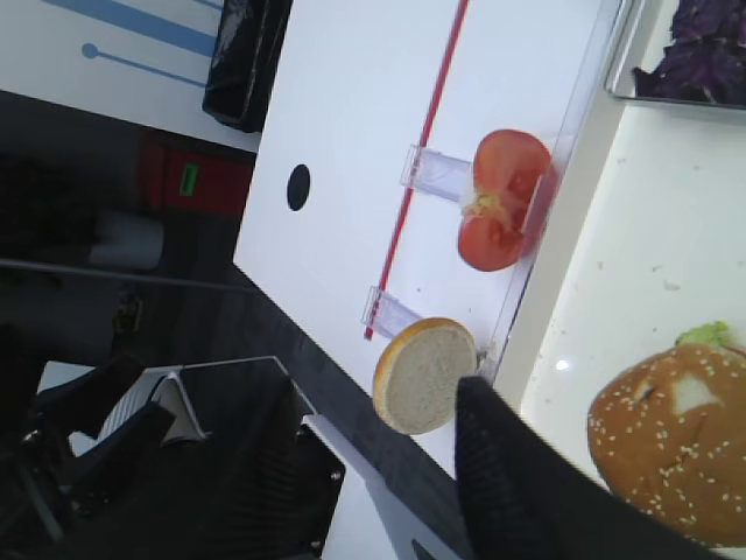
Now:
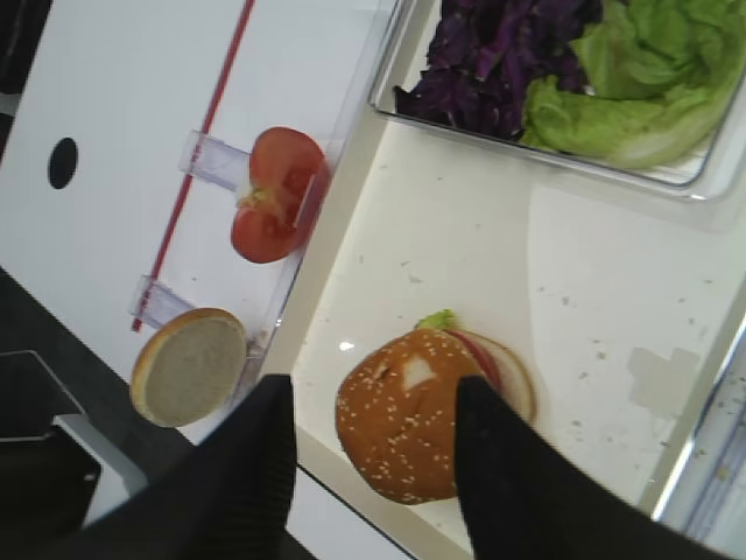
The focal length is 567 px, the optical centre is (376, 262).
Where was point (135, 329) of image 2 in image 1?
[368, 338]
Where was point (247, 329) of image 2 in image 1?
[476, 339]
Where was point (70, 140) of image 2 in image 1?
[304, 166]
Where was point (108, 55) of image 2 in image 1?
[332, 86]
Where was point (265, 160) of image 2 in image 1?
[488, 165]
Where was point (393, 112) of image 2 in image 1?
[633, 96]
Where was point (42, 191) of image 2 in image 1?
[283, 214]
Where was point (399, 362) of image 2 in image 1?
[666, 381]
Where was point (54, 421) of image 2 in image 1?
[302, 421]
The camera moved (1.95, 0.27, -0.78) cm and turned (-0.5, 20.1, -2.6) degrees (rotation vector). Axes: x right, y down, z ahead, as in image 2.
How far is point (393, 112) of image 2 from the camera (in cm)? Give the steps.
Match in image 1: (633, 96)
Lens distortion: small
Without the rotation = (633, 96) rotated by (0.5, -20.1, 2.6) degrees = (425, 112)
Disparity in x = 425 - 393 = 32 px
Pixels from centre = 425 - 376 = 49 px
Depth = (focal length * move right - pixels from centre * move ahead) / disparity = (567 * 1.95 - 49 * (-0.78)) / 32 = (1105.65 - (-38.22)) / 32 = 1143.87 / 32 = 35.7 cm
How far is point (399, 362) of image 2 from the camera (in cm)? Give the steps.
Match in image 1: (666, 381)
Lens distortion: small
Without the rotation = (666, 381) rotated by (0.5, -20.1, 2.6) degrees = (440, 371)
Disparity in x = 440 - 399 = 41 px
Pixels from centre = 440 - 376 = 64 px
Depth = (focal length * move right - pixels from centre * move ahead) / disparity = (567 * 1.95 - 64 * (-0.78)) / 41 = (1105.65 - (-49.92)) / 41 = 1155.57 / 41 = 28.2 cm
